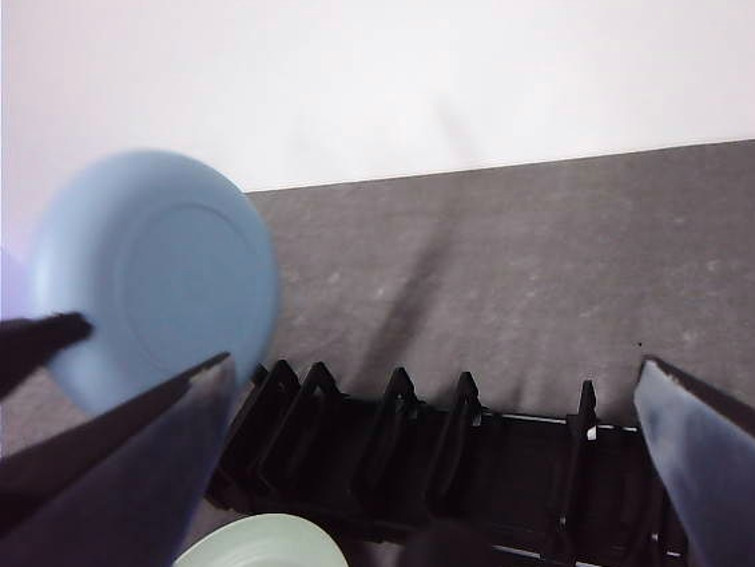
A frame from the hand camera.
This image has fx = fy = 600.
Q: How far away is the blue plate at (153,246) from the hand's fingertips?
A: 254 millimeters.
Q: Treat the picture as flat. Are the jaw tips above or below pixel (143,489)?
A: Above.
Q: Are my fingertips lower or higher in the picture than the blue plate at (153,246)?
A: Lower.
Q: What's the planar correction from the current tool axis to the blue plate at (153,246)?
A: 156 millimeters to the left, 45 millimeters down.
